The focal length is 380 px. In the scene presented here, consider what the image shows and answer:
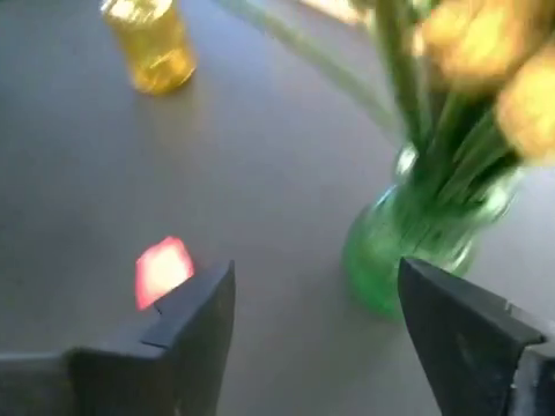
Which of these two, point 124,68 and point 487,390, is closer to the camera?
point 487,390

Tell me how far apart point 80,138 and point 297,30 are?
243 millimetres

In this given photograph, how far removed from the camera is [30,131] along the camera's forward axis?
14.04 inches

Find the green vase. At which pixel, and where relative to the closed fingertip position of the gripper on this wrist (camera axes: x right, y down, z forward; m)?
[411,236], offset (0.052, -0.005, 0.076)

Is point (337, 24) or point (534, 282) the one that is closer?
point (534, 282)

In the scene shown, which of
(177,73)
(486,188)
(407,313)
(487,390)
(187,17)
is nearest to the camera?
(487,390)

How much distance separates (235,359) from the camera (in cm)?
25.9

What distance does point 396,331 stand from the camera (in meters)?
0.262

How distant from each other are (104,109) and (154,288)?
0.667 ft

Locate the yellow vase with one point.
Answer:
(149, 46)

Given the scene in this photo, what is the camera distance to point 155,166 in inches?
13.08

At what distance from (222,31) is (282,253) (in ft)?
0.847

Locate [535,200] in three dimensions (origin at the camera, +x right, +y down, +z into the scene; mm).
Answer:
(213, -6, 301)

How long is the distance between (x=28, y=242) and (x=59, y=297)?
0.190 feet

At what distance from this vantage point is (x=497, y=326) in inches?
2.54

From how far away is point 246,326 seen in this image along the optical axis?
0.269 m

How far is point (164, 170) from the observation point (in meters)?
0.331

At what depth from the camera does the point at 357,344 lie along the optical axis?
0.259m

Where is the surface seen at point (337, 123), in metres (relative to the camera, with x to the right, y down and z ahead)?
(0.055, -0.078, 0.346)
